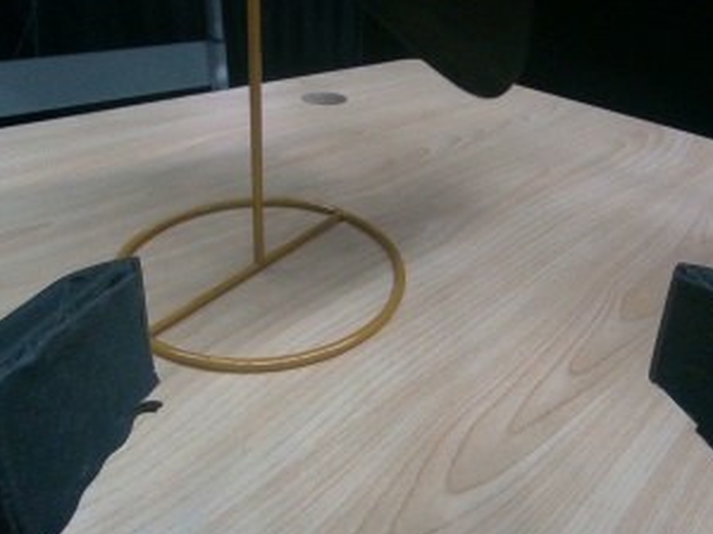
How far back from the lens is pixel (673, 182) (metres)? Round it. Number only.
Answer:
0.43
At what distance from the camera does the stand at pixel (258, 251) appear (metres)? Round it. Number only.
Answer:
0.28
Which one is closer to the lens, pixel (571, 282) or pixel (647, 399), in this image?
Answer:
pixel (647, 399)
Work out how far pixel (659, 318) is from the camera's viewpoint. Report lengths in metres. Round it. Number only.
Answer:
0.27
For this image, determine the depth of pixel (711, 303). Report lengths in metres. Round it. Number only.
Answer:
0.08
